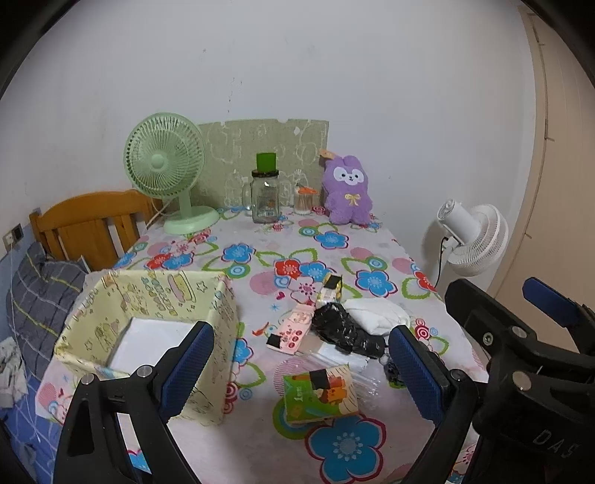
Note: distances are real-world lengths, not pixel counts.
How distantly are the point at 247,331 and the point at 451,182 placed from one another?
0.88 meters

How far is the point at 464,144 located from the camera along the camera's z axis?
2.057ft

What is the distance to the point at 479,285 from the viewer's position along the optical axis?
993mm

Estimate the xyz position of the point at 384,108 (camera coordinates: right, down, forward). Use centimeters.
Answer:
(26.7, -47.7, 57.3)

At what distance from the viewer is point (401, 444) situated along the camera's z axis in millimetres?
168

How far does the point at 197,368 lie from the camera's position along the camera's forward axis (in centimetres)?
9.0

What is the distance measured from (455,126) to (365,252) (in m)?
0.65

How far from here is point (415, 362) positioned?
3.16 inches

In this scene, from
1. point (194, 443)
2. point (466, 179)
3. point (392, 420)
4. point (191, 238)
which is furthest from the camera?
point (466, 179)

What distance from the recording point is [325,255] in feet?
1.58

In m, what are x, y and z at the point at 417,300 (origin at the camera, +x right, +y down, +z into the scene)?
(0.210, 0.072, 0.366)

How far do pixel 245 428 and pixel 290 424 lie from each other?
1.92 inches

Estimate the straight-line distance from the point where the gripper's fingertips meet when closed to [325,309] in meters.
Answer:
0.15

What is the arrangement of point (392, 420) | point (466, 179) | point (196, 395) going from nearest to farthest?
point (196, 395) < point (392, 420) < point (466, 179)

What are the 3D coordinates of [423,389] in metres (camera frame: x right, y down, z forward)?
(0.049, 0.051, 0.071)

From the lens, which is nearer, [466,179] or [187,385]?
[187,385]

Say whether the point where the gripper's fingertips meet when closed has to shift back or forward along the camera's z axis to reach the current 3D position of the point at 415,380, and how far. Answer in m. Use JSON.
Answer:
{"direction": "back", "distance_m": 0.053}

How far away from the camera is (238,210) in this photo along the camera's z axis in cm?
68.8

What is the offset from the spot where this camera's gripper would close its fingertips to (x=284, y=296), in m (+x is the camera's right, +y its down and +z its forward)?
(-0.025, 0.024, 0.241)

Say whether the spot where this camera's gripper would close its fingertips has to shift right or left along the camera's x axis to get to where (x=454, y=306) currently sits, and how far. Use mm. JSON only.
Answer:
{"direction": "right", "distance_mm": 72}

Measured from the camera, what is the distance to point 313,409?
0.18m

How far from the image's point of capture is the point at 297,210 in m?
0.68

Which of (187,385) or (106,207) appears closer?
(187,385)

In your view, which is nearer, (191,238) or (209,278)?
(209,278)

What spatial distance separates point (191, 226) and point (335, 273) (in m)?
0.40

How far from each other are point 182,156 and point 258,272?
0.31m

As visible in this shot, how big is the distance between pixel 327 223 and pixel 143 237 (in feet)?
1.74
